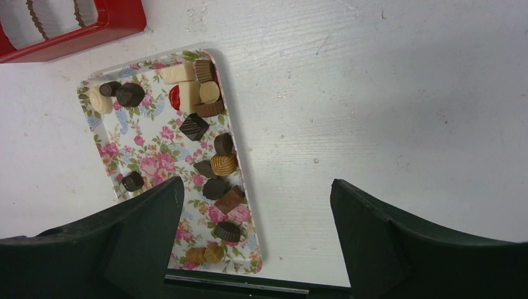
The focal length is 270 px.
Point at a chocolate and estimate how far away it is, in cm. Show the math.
Location: (223, 163)
Endpoints: (211, 166), (237, 164)
Size in the image = √((237 − 211)² + (166 − 164)²) = 26 px
Real size ≈ 3.2 cm
Distance = focal length × real size ÷ size in the image = 270 × 3.2 ÷ 26 = 33.2 cm
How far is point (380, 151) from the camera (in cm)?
28.0
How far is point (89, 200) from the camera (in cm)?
44.9
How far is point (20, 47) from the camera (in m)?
0.357
